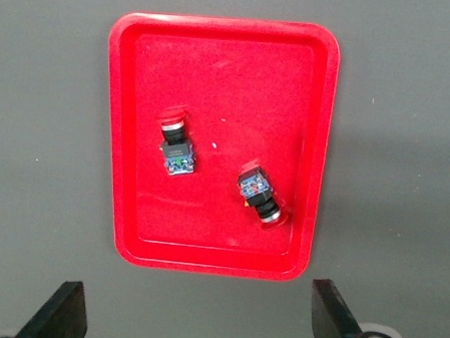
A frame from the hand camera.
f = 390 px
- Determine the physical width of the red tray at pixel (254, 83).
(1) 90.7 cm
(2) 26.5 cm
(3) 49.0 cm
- 2
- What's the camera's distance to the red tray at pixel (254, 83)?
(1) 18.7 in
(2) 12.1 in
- 1
